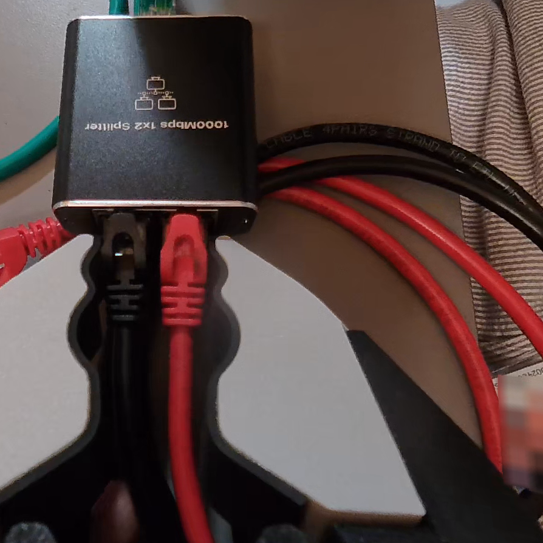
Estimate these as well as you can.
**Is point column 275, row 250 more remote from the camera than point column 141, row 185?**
yep

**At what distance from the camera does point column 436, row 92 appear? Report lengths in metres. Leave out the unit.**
0.189

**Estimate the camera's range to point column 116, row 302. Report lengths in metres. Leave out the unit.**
0.117

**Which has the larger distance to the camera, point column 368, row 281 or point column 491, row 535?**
point column 368, row 281

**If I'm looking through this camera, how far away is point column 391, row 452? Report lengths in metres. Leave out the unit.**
0.076

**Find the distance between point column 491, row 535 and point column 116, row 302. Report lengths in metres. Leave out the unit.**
0.086

